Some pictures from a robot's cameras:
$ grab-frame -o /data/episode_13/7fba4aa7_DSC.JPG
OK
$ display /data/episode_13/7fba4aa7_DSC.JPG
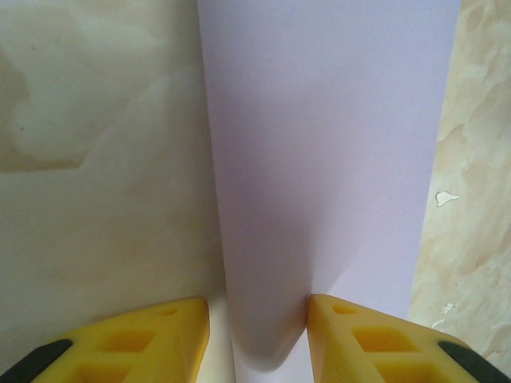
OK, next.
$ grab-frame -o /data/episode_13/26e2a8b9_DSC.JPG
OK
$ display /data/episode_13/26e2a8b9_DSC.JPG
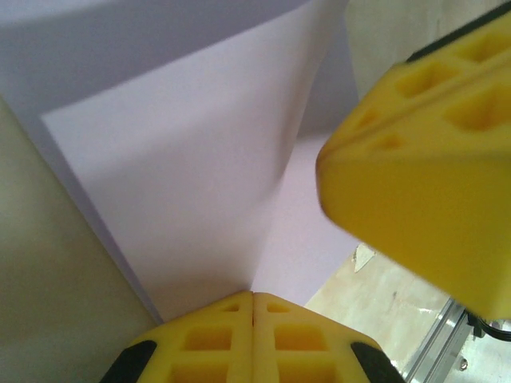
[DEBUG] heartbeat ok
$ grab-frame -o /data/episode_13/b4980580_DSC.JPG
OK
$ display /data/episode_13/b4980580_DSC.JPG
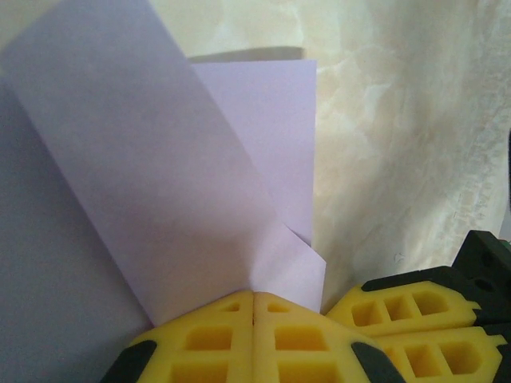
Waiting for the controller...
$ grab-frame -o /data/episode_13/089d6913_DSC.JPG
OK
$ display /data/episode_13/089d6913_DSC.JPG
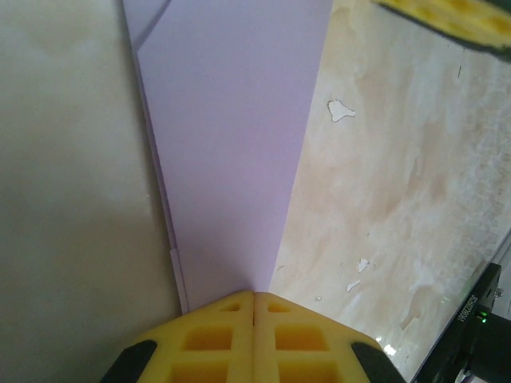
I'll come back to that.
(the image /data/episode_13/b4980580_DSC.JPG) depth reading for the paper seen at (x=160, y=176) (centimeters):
6.6
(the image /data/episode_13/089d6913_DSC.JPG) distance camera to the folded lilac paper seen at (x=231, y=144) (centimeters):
7.6
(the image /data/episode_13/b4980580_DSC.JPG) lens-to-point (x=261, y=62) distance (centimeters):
7.7
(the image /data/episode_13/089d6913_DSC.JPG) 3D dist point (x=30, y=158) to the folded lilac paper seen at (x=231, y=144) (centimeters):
4.1
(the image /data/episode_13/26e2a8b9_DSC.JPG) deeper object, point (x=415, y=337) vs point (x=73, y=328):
point (x=415, y=337)
